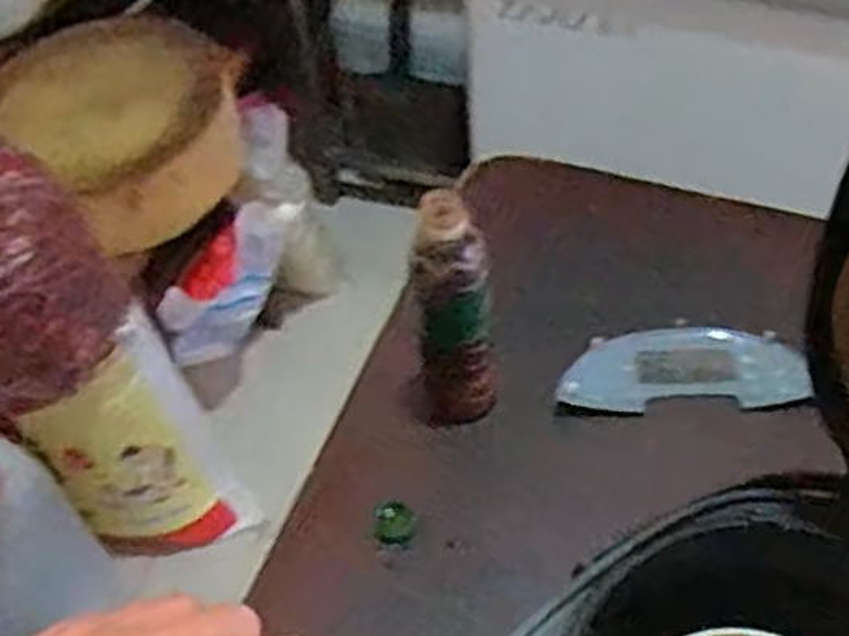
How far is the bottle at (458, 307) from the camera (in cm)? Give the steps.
Opposite edges: (441, 188), (462, 424)
Physical span ~ 17.8 cm
Apparent span = sqrt((462 - 441)**2 + (424 - 188)**2) = 237 px
Focal length ~ 1030 px
Distance = focal length * physical span / apparent span = 1030 * 17.8 / 237 = 77.4 cm
